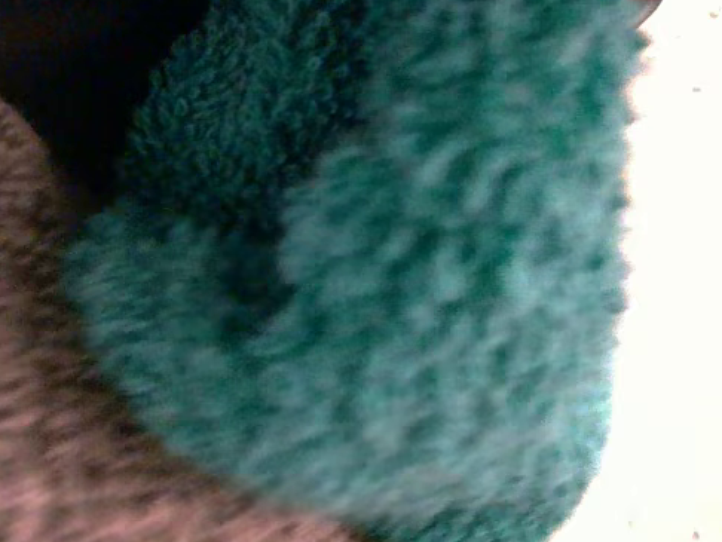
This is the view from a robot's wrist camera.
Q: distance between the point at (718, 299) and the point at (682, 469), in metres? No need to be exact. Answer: 0.14 m
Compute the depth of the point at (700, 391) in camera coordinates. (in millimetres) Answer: 502 mm
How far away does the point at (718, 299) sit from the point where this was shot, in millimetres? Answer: 511 mm
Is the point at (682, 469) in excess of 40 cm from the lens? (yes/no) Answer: yes
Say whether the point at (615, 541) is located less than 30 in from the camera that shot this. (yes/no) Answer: yes
